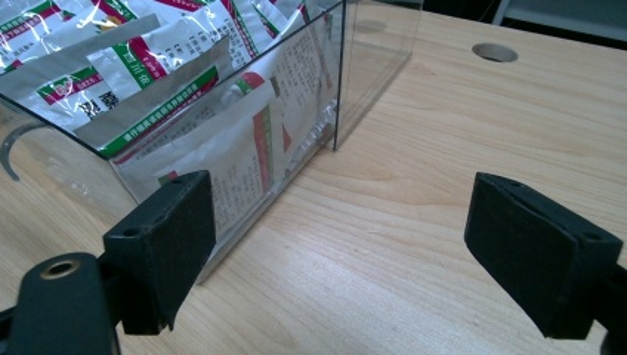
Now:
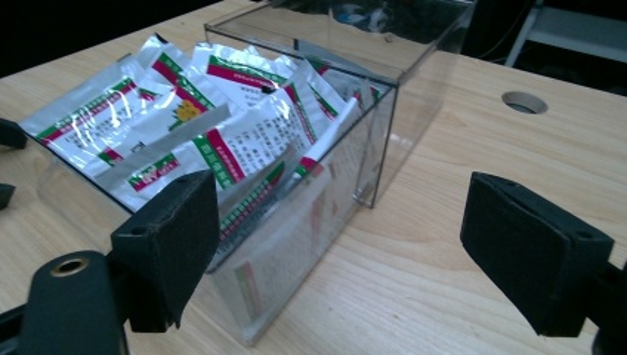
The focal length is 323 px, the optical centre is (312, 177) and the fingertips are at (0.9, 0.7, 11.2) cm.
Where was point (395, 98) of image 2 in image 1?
[343, 19]
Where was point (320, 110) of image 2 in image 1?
[265, 32]
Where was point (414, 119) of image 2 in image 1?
[380, 69]
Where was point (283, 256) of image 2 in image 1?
[223, 177]
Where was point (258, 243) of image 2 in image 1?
[185, 151]
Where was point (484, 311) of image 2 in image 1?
[448, 241]
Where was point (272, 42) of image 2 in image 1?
out of view
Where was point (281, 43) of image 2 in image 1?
out of view
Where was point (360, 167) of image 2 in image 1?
[315, 99]
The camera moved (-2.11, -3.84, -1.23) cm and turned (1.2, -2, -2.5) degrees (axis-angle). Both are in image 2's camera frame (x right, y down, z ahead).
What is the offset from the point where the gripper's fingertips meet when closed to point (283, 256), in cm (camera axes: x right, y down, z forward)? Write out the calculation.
Same point in image 1: (223, 177)
Lens distortion: small
Without the rotation = (223, 177) rotated by (-1.2, 2, 2.5) degrees = (235, 180)
Parallax in y = 180 - 256 = -76 px
Pixels from centre = 180 - 177 = 3 px
Depth = (focal length * move down - pixels from centre * move ahead) / parallax = (323 * (-3.84) - 3 * (-1.23)) / (-76) = (-1240.32 - (-3.69)) / (-76) = -1236.63 / (-76) = 16.3 cm
Right of the camera = (x - centre x) * depth / focal length = (283 - 312) * 16.3 / 323 = -1.5 cm
Down from the camera = (y - centre y) * depth / focal length = (256 - 177) * 16.3 / 323 = 4.0 cm
From the fingertips = (right, down, depth) - fingertips = (-1.5, 4.0, 16.3) - (0.9, 0.7, 11.2) = (-2.4, 3.3, 5.1) cm
Would closing now pinch that exact spot? no
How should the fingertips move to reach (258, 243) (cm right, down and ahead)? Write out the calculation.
Same point in image 1: (185, 151)
Lens distortion: small
Without the rotation = (185, 151) rotated by (-1.2, 2, 2.5) degrees = (199, 153)
Parallax in y = 153 - 243 = -90 px
Pixels from centre = 153 - 177 = -24 px
Depth = (focal length * move down - pixels from centre * move ahead) / parallax = (323 * (-3.84) - (-24) * (-1.23)) / (-90) = (-1240.32 - 29.52) / (-90) = -1269.84 / (-90) = 14.1 cm
Right of the camera = (x - centre x) * depth / focal length = (258 - 312) * 14.1 / 323 = -2.4 cm
Down from the camera = (y - centre y) * depth / focal length = (243 - 177) * 14.1 / 323 = 2.9 cm
From the fingertips = (right, down, depth) - fingertips = (-2.4, 2.9, 14.1) - (0.9, 0.7, 11.2) = (-3.3, 2.2, 2.9) cm
Would closing now pinch that exact spot? no
